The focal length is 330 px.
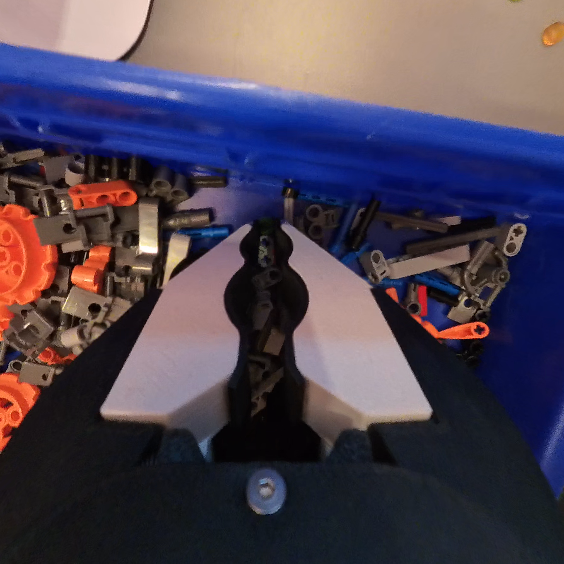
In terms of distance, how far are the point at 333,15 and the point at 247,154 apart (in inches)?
3.93

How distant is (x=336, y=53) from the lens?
0.447 feet

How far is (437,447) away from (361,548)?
2.3 centimetres

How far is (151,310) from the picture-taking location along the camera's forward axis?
0.087m

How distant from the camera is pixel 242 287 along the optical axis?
101 millimetres

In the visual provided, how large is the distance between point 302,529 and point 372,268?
0.392 feet

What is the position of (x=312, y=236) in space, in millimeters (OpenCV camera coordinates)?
(13, -21, 148)

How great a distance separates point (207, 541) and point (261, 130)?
0.063m

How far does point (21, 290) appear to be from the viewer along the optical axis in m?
0.128

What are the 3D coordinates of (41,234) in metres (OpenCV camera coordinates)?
(-0.090, -0.019, 0.120)

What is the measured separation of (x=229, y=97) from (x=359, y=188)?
7.4 cm

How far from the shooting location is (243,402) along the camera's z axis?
0.259 ft

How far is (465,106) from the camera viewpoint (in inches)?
5.79

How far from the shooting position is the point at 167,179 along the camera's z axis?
5.08 inches

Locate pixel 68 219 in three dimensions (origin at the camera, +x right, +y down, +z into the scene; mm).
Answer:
(-81, -24, 121)

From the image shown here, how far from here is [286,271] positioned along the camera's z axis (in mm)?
107

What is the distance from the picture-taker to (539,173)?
0.206 feet

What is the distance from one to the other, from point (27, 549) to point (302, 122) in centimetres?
7.1
